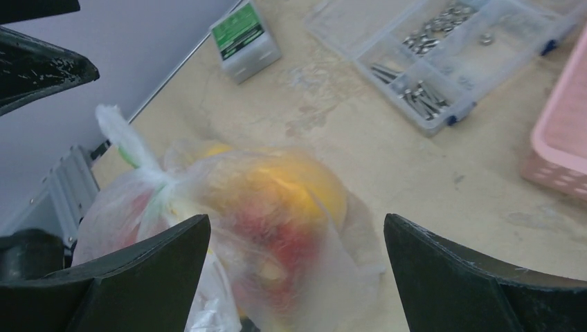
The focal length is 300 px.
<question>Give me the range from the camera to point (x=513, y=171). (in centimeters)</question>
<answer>29 centimeters</answer>
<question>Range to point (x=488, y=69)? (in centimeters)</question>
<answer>33 centimeters</answer>
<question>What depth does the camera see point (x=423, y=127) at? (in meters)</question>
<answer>0.33 meters</answer>
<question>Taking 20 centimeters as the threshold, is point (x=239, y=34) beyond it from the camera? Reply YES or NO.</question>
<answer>YES</answer>
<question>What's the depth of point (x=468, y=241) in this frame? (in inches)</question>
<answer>11 inches</answer>
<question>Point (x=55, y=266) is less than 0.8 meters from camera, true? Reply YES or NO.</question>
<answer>YES</answer>
